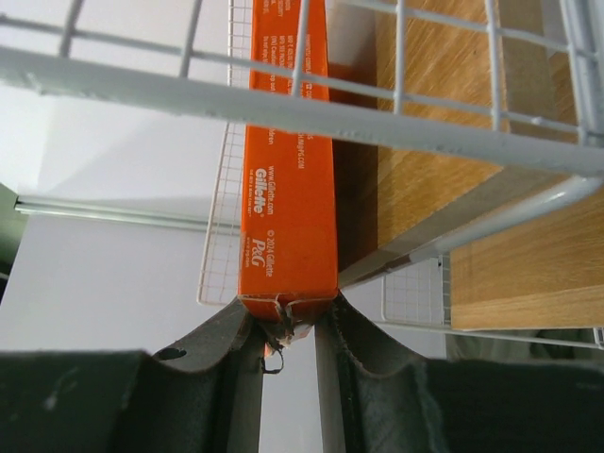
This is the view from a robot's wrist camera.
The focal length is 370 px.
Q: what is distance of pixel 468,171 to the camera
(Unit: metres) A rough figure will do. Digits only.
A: 0.06
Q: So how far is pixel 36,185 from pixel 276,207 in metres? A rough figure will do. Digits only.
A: 0.82
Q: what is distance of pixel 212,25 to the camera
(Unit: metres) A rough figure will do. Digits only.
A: 0.45
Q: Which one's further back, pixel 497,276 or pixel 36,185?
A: pixel 36,185
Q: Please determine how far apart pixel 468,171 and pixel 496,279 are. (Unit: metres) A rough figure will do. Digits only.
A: 0.26
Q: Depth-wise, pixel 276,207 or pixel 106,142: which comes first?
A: pixel 276,207
